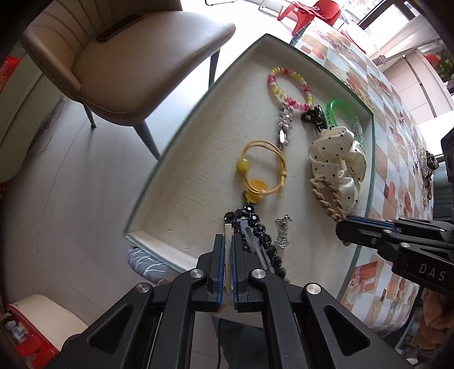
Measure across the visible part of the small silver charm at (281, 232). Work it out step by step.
Physical span ≈ 3.0 cm
Endpoints: (280, 247), (283, 216)
Span in pixels = √((283 − 280)² + (247 − 216)²) = 31 px
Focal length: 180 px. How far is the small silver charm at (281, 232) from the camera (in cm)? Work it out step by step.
Distance from the camera = focal length × physical span / span in pixels = 180 × 3.0 / 31 = 17.4 cm
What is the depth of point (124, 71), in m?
0.267
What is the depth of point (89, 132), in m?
0.634
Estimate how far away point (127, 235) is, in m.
0.108
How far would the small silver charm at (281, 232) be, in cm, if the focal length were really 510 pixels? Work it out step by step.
Distance from the camera = focal length × physical span / span in pixels = 510 × 3.0 / 31 = 49.4 cm
